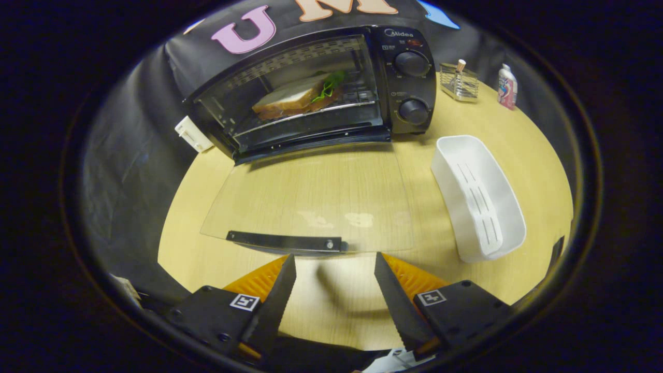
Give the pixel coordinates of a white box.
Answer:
(192, 134)

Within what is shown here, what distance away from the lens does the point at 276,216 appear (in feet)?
0.73

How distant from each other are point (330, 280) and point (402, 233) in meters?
0.10

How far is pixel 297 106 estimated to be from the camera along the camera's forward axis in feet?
0.61

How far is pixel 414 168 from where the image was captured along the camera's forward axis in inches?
8.21

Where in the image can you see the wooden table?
[528, 155]

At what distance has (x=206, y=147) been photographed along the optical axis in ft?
1.37

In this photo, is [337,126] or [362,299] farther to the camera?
[337,126]

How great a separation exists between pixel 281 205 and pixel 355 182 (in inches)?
4.24

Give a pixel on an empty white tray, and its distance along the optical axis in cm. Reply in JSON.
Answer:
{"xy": [479, 197], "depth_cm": 15.6}

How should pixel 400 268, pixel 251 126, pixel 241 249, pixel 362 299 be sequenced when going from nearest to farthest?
pixel 400 268
pixel 362 299
pixel 241 249
pixel 251 126

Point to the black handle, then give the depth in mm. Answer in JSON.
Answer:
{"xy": [285, 242], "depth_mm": 153}

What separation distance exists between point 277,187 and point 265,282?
0.18 meters

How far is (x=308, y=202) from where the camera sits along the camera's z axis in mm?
221

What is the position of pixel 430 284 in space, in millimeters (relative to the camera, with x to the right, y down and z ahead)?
(60, 67, 81)

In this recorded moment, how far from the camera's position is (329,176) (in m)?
0.24

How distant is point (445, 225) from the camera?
0.521ft

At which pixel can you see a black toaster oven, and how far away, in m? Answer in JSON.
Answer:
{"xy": [331, 88], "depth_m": 0.202}

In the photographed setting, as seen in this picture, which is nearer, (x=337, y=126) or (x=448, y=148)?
(x=448, y=148)

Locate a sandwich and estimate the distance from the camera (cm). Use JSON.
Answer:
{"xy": [300, 97], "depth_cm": 17.7}

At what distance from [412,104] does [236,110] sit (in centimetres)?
29.3

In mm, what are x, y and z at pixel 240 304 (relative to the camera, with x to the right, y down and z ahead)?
(-47, 63, 56)

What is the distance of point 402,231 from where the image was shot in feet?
0.56
